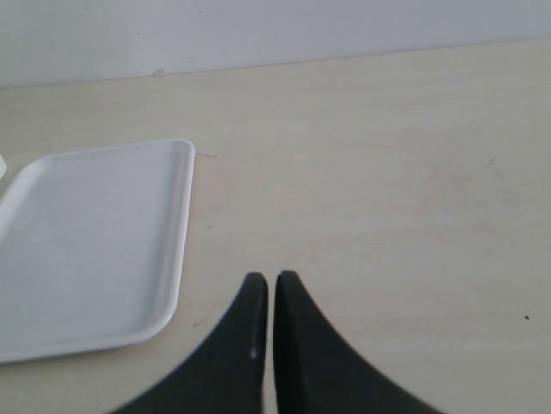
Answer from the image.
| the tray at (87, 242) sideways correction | left: 6.5 inches |
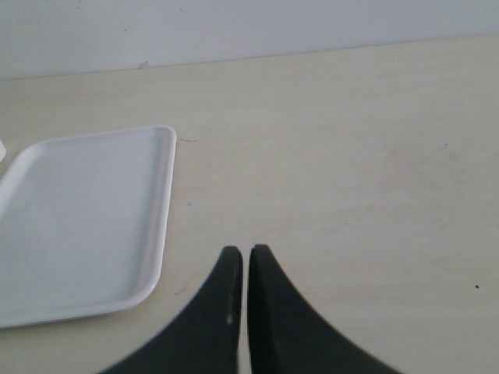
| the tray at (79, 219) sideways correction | left: 6.5 inches |
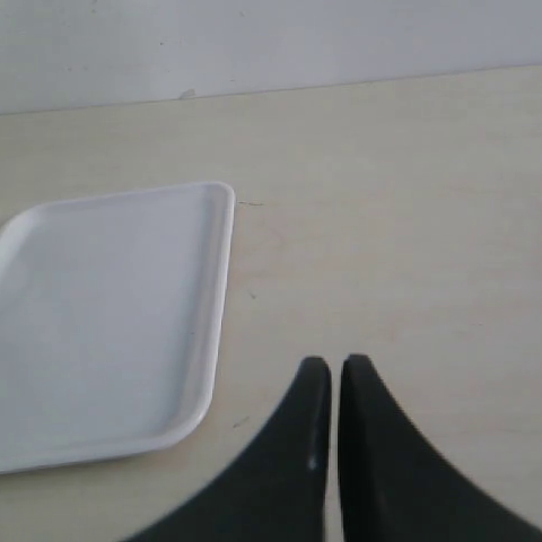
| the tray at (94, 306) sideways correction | left: 6.7 inches |
